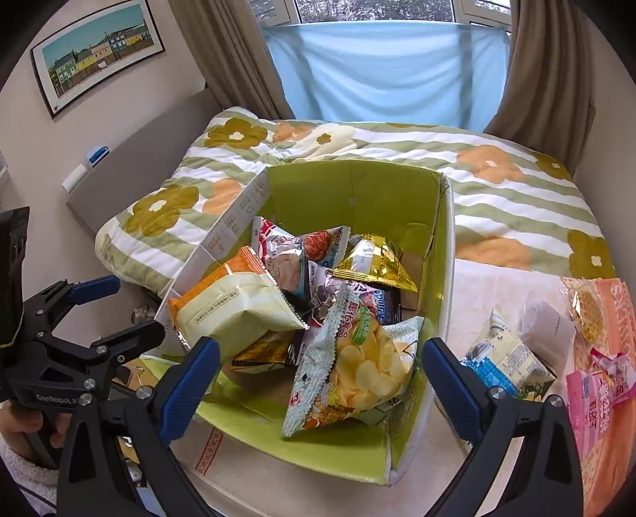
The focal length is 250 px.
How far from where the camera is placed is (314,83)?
3.701 feet

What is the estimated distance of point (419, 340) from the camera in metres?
0.193

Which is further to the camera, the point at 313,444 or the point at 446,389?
the point at 313,444

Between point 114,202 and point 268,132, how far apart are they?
31.84 inches

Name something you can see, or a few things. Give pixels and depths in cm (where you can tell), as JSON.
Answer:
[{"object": "orange bag", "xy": [608, 318]}, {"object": "green-lined cardboard box", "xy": [357, 191], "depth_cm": 31.2}, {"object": "flowered quilt", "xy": [517, 191], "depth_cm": 59.4}, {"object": "potato chip bag", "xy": [357, 366], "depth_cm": 15.1}]

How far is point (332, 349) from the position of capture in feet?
0.506

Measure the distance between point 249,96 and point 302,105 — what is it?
1.125ft

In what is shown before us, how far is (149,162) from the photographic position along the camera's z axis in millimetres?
879

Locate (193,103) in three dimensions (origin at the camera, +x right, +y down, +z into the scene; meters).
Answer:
(-0.718, -0.965, 1.015)

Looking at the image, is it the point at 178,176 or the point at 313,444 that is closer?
the point at 313,444

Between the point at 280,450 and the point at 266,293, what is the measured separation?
0.417ft

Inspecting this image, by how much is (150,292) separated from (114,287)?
110.8cm

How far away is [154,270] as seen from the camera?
2.173 ft

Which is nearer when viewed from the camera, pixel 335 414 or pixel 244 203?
pixel 335 414

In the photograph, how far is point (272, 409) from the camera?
8.77 inches

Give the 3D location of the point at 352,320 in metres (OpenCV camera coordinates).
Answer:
(0.022, 0.032, 0.156)

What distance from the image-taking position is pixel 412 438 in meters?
0.109

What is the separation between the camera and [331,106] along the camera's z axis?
1.234m
